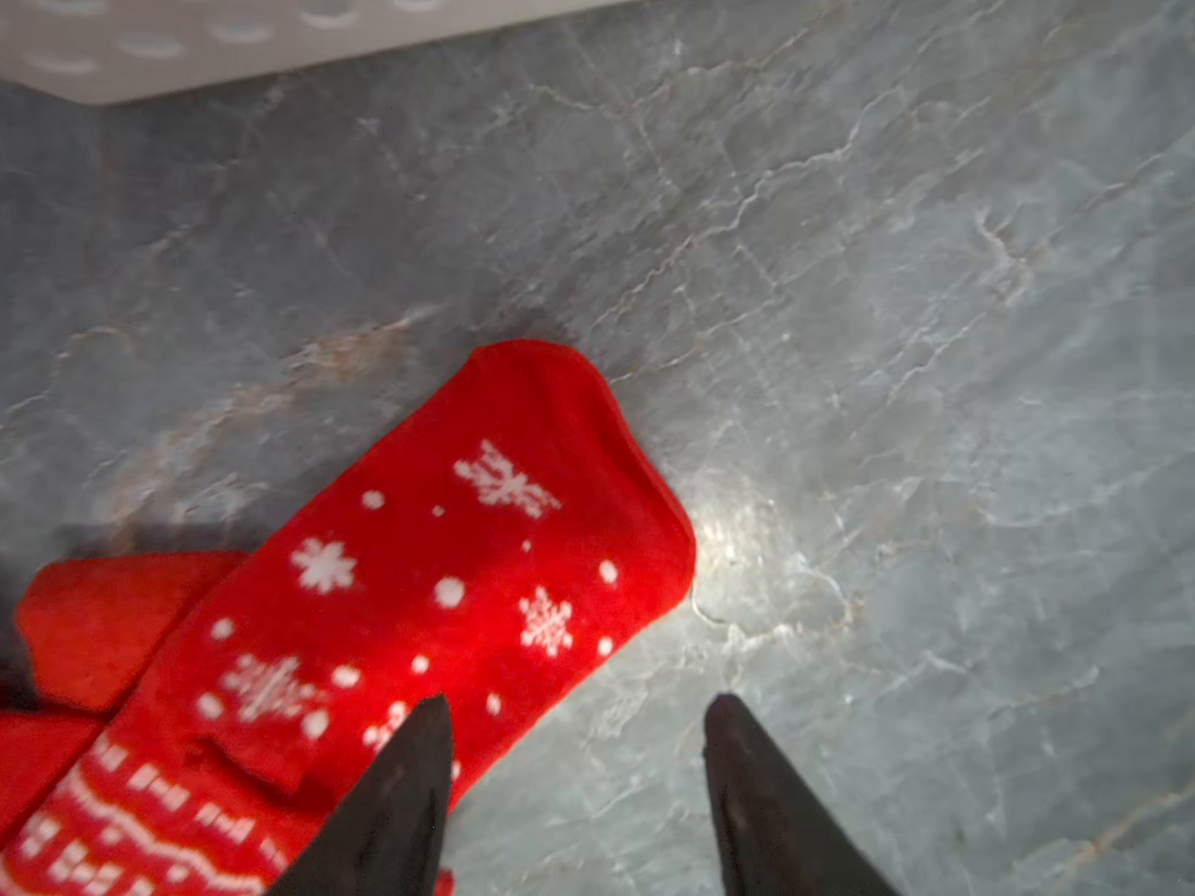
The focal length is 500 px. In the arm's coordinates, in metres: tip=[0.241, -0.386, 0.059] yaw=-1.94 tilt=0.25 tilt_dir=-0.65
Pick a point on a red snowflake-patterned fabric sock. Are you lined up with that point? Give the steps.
Red snowflake-patterned fabric sock: pixel (489, 555)
Where the gripper would land: (561, 641)
Gap right in the image ≈ -0.017 m
Gap up in the image ≈ 0.021 m
Image right, in the arm's axes = (cos(yaw), sin(yaw)) = (cos(-1.94), sin(-1.94)) = (-0.361, -0.933)
Image up, in the arm's axes = (-sin(yaw), cos(yaw)) = (0.933, -0.361)
Move = gap right × image right + gap up × image up = -0.017 × (-0.361, -0.933) + 0.021 × (0.933, -0.361) = (0.026, 0.008) m
New position = tip + move = (0.241, -0.386) + (0.026, 0.008) = (0.267, -0.378) m
Distance to move = √(0.026² + 0.008²) = 0.027 m
Lined up (within 0.02 m)? 0.027 ≥ 0.02, so no
